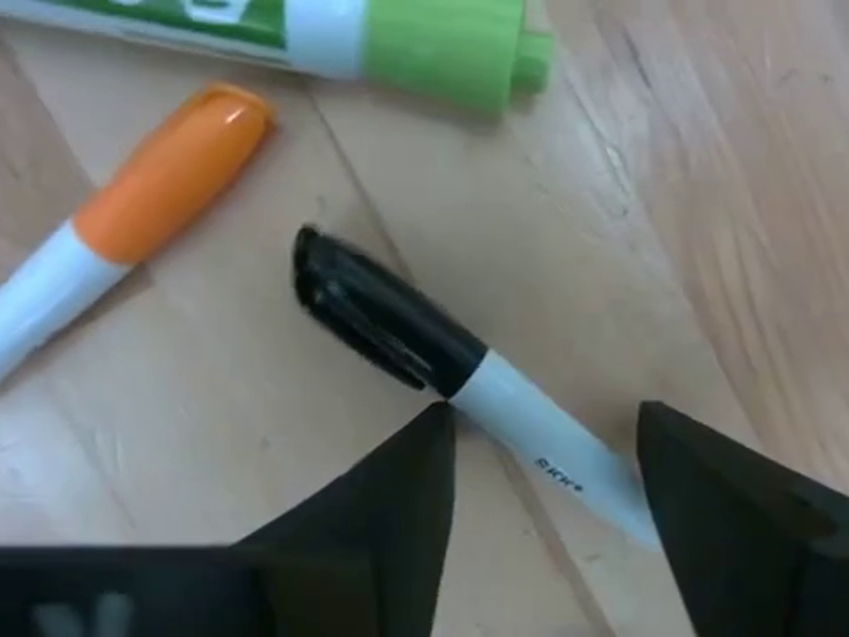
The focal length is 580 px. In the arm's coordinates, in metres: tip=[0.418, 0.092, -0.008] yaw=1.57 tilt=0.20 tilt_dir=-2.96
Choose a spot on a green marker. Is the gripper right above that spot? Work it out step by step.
Green marker: pixel (451, 50)
Where the gripper would land: (546, 420)
Offset right in the image ≈ -0.016 m
Offset up in the image ≈ 0.063 m
Image right, in the arm's axes = (cos(yaw), sin(yaw)) = (cos(1.57), sin(1.57)) = (0.001, 1.000)
Image up, in the arm's axes = (-sin(yaw), cos(yaw)) = (-1.000, 0.001)
Move = offset right * image right + offset up * image up = -0.016 * (0.001, 1.000) + 0.063 * (-1.000, 0.001) = (-0.063, -0.016) m
Goal = tip + move = (0.418, 0.092) + (-0.063, -0.016) = (0.355, 0.076) m
Length of the move = sqrt((-0.063)^2 + (-0.016)^2) = 0.065 m
Lined up (within 0.02 m)? 0.065 >= 0.02, so no
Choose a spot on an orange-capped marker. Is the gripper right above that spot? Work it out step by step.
Orange-capped marker: pixel (184, 165)
Where the gripper would land: (546, 420)
Offset right in the image ≈ -0.062 m
Offset up in the image ≈ 0.047 m
Image right, in the arm's axes = (cos(yaw), sin(yaw)) = (cos(1.57), sin(1.57)) = (0.001, 1.000)
Image up, in the arm's axes = (-sin(yaw), cos(yaw)) = (-1.000, 0.001)
Move = offset right * image right + offset up * image up = -0.062 * (0.001, 1.000) + 0.047 * (-1.000, 0.001) = (-0.047, -0.062) m
Goal = tip + move = (0.418, 0.092) + (-0.047, -0.062) = (0.371, 0.030) m
Length of the move = sqrt((-0.047)^2 + (-0.062)^2) = 0.078 m
Lined up (within 0.02 m)? 0.078 >= 0.02, so no
